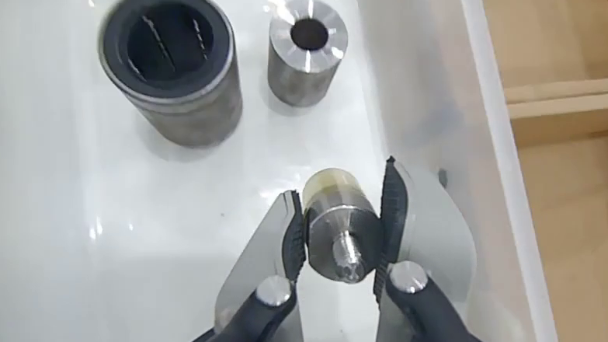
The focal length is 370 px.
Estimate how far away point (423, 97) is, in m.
0.191
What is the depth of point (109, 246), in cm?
19.5
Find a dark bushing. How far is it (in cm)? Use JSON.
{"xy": [168, 47], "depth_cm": 16.8}
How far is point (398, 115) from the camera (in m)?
0.222
